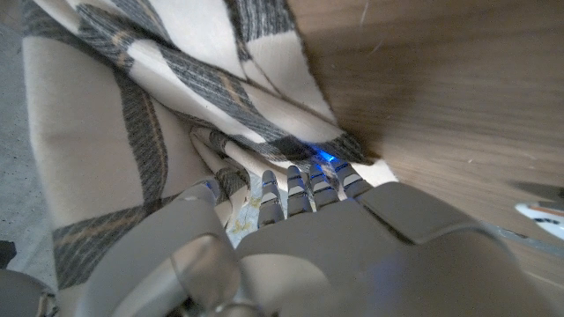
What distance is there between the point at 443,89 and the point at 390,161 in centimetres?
6.6

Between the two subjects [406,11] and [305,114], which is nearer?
[406,11]

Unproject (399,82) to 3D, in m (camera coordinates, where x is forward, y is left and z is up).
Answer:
(0.084, -0.052, 0.032)

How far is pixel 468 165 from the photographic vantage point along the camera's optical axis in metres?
0.104

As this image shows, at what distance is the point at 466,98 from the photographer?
0.250 feet

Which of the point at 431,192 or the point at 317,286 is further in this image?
the point at 431,192

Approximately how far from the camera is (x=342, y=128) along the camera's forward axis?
0.432 ft

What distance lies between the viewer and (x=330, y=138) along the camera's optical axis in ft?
0.429

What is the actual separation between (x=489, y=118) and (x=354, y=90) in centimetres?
5.3

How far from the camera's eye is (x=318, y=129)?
0.128 metres

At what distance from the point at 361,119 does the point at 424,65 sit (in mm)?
43

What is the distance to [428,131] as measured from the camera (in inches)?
3.89

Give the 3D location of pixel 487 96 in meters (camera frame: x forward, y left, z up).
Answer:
(0.072, -0.077, 0.023)

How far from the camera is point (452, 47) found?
65 millimetres

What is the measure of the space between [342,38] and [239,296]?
93 mm

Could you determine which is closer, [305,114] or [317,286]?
[317,286]

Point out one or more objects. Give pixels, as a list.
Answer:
- scarf [115,132]

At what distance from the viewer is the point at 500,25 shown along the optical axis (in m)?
0.055
